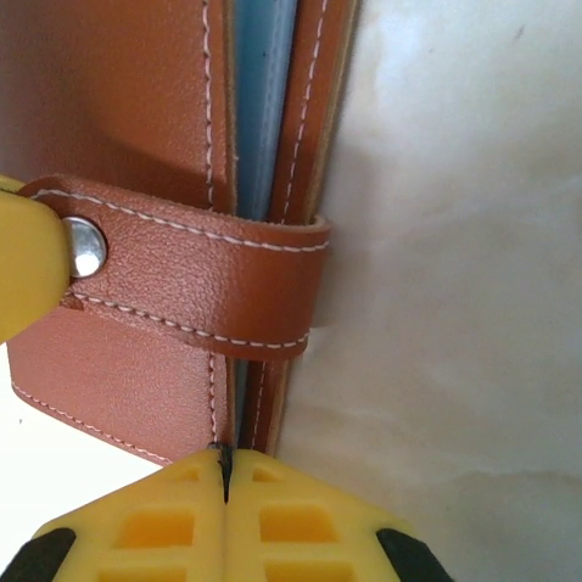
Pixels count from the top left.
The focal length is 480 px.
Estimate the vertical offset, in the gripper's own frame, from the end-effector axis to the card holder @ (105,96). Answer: The up/down move of the end effector in its own frame that lines it up with the card holder @ (105,96) is 6.8 cm up.
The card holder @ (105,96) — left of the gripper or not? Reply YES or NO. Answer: YES
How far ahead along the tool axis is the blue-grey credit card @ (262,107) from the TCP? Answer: The forward offset of the blue-grey credit card @ (262,107) from the gripper's fingertips along the approach axis is 0.9 cm.
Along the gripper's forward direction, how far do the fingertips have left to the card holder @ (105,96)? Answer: Along the tool axis, the card holder @ (105,96) sits beyond the tool tip by 1.7 cm.
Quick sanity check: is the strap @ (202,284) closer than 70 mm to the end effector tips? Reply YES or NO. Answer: YES
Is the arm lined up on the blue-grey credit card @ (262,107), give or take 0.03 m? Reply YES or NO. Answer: NO
